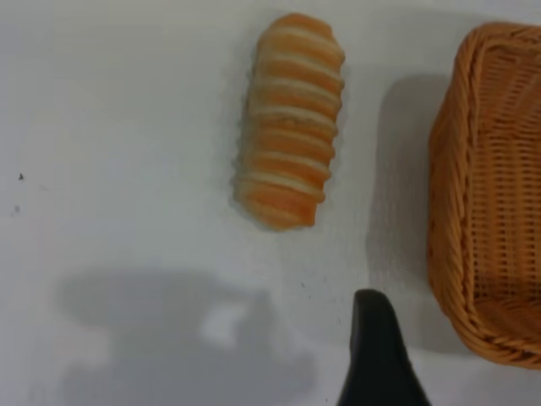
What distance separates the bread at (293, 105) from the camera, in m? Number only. 0.330
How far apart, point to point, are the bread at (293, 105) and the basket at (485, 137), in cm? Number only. 15.6
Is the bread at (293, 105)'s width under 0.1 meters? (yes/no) Yes
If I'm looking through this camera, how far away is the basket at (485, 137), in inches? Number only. 15.3
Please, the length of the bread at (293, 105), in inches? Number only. 5.8
